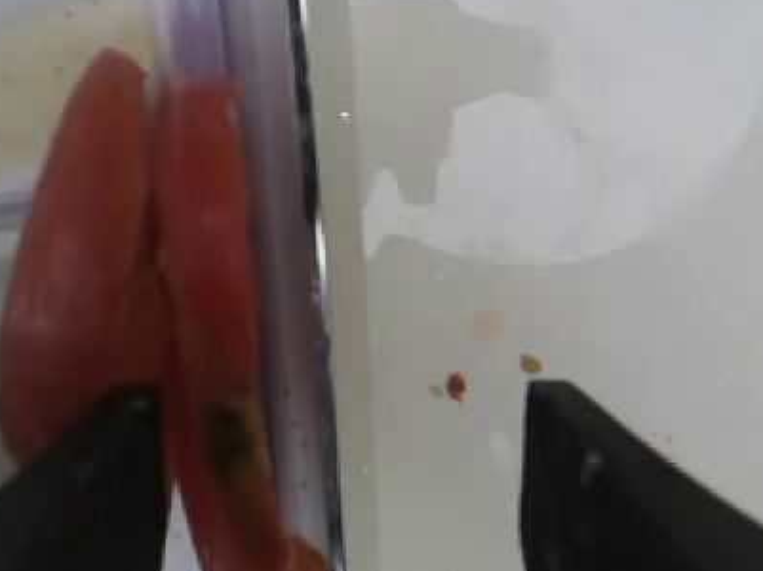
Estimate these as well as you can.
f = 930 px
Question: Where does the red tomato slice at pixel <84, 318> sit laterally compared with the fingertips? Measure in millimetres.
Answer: left 33 mm

